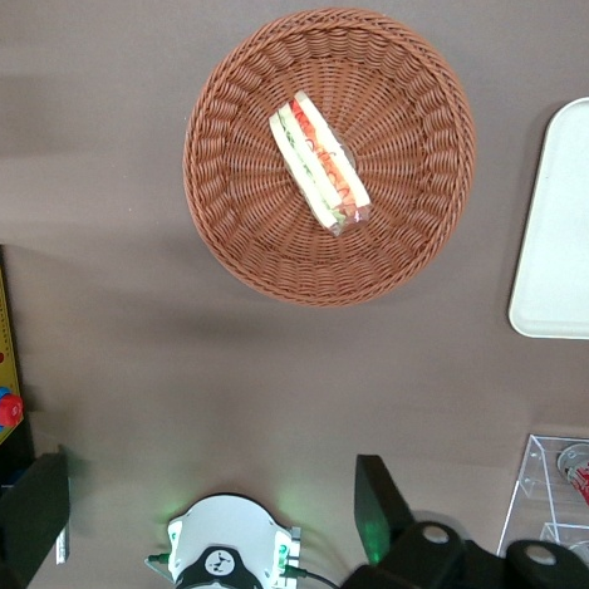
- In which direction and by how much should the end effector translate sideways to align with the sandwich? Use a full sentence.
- The left/right gap between the gripper fingers and the sandwich measures 3 in to the right.
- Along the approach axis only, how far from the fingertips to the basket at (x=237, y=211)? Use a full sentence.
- The forward offset of the basket from the gripper's fingertips along the tool axis is 17 in.
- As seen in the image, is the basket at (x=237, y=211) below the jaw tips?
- No.
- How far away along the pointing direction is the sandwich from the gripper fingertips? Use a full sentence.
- The forward distance from the fingertips along the gripper's axis to the sandwich is 12 in.
